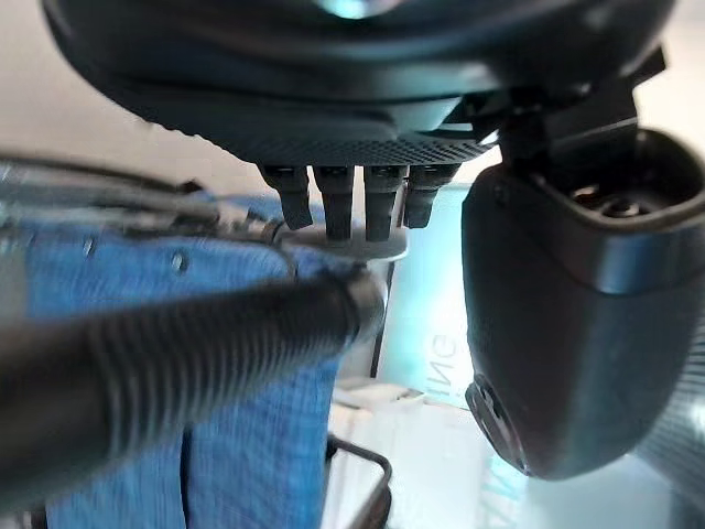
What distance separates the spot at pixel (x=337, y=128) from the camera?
around 6.2 cm
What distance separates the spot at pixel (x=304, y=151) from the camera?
around 7.4 cm
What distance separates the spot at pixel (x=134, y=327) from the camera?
around 6.6 cm
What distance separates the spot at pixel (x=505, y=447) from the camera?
around 7.9 cm
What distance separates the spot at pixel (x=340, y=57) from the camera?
around 4.6 cm
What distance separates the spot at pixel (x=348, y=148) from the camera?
around 7.2 cm
